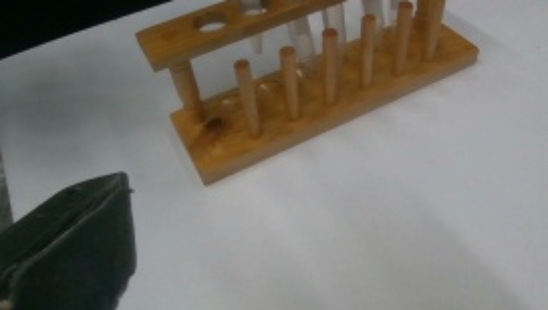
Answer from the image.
Operator: i need the depth for the surface at (87,69)
(Unit: centimetres) Just the number.
Robot: 40.9
Operator: i need the depth for the surface at (508,284)
(Unit: centimetres) Just the number.
Robot: 22.6
Operator: i need the depth for the surface at (216,220)
(Unit: centimetres) Just the number.
Robot: 27.8
Operator: i need the depth for the surface at (393,117)
(Unit: centimetres) Just the number.
Robot: 32.1
Operator: i need the depth for the surface at (456,182)
(Unit: centimetres) Just the number.
Robot: 27.5
